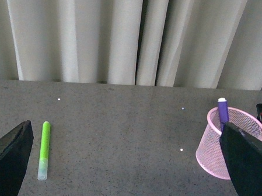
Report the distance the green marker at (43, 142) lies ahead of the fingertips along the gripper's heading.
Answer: Estimated 0.252 meters.
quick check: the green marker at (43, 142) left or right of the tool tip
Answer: Left for the green marker at (43, 142).
